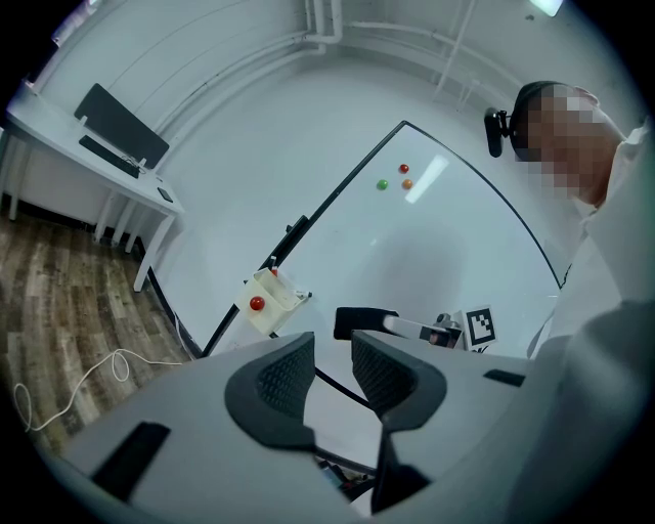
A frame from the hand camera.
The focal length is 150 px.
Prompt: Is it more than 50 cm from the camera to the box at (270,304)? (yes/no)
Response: No.

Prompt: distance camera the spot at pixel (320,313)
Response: 40.0 cm.

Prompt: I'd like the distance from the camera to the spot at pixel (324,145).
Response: 47.1 cm.

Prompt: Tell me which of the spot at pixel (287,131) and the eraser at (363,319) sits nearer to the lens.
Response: The eraser at (363,319).

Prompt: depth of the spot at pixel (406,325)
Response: 21.2 cm.

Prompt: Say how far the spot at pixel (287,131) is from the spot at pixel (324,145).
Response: 18.7 cm.

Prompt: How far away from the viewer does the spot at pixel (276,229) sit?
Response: 44.0 cm.

